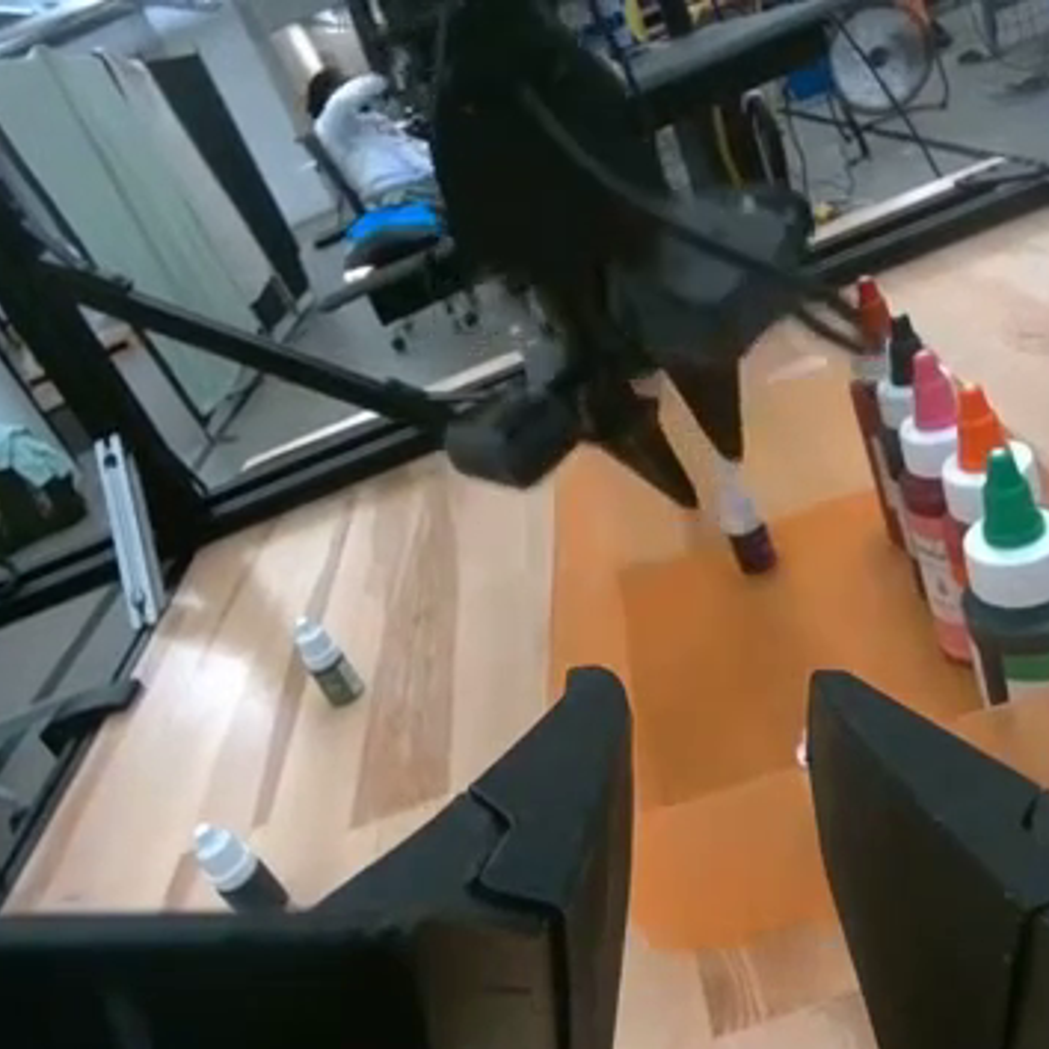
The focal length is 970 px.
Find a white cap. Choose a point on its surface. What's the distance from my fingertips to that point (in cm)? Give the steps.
Where the fingertips would meet: pixel (722, 704), depth ≈ 10.9 cm
White cap: pixel (226, 860), depth ≈ 36.0 cm
Ahead = object depth − fingertip depth = 36.0 − 10.9 = 25.1 cm
Right of the fingertips ≈ -16.2 cm
Down from the fingertips ≈ 10.2 cm
Distance = √(ahead² + right² + down²) = √(25.1² + (-16.2)² + 10.2²) = 31.6 cm
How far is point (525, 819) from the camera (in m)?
0.071
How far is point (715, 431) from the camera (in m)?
0.435
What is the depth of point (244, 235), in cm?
473.5
